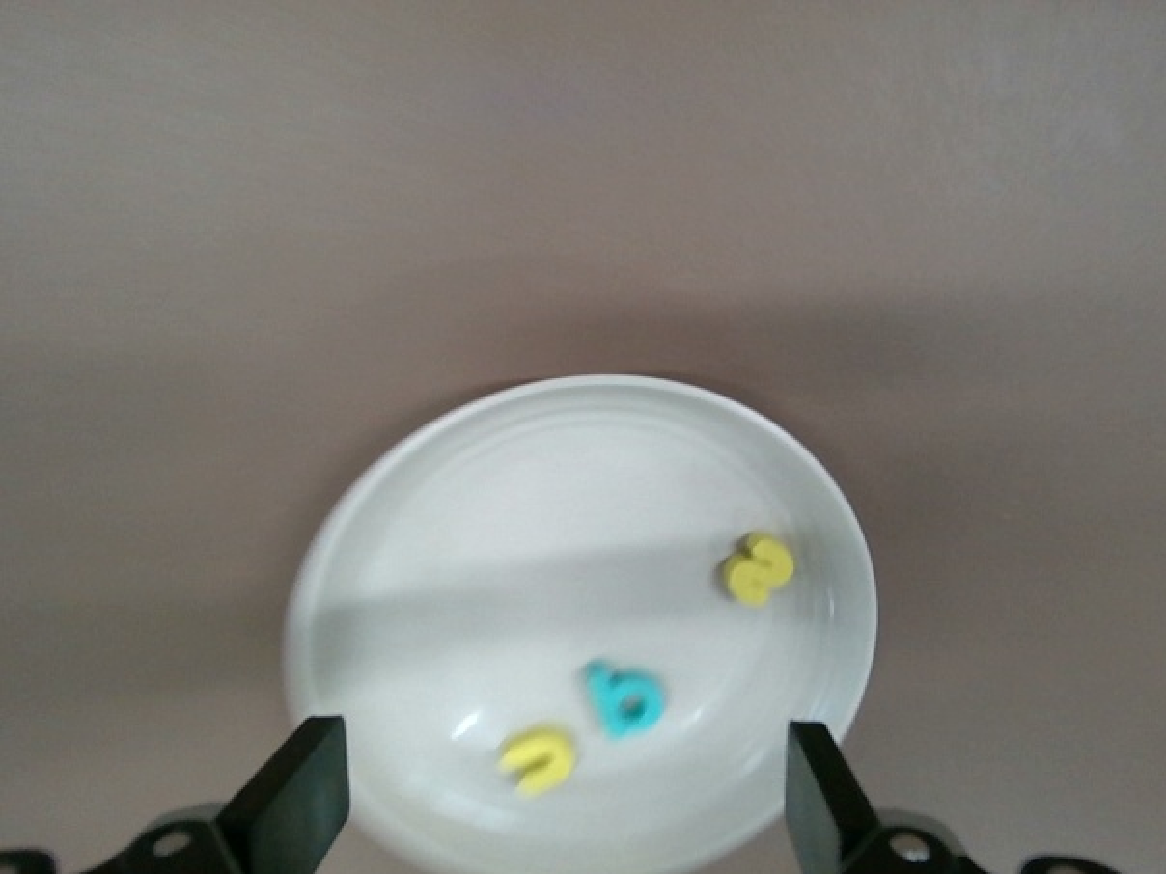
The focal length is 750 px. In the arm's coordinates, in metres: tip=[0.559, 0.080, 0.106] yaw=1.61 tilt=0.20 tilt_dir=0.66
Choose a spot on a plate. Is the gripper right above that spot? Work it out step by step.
Plate: at (547, 535)
Spot straight below the gripper: (553, 556)
Offset right in the picture: about -0.002 m
Offset up in the picture: about 0.008 m
Picture right, in the arm's axes = (cos(yaw), sin(yaw)) = (cos(1.61), sin(1.61)) = (-0.039, 0.999)
Picture up, in the arm's axes = (-sin(yaw), cos(yaw)) = (-0.999, -0.039)
Move = offset right * picture right + offset up * picture up = -0.002 * (-0.039, 0.999) + 0.008 * (-0.999, -0.039) = (-0.008, -0.002) m
Goal = tip + move = (0.559, 0.080) + (-0.008, -0.002) = (0.551, 0.078) m
Length of the move = sqrt((-0.008)^2 + (-0.002)^2) = 0.008 m
Lined up (within 0.02 m)? 0.008 < 0.02, so yes
